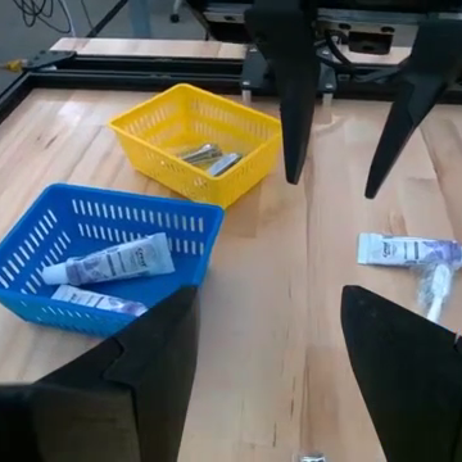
Q: Distance the end effector must still advance to draw level with the white tube seen at x=136, y=258?
Options: 11 cm | 21 cm
A: 21 cm
Q: Need the left-right offset of the white tube seen at x=136, y=258 wrt the fingertips.
Options: left: 9 cm | right: 9 cm
A: left: 9 cm
Q: The blue bin seen at x=80, y=220 — how far ahead of the fingertips along the approach axis?
Options: 17 cm | 36 cm | 25 cm | 12 cm
A: 25 cm
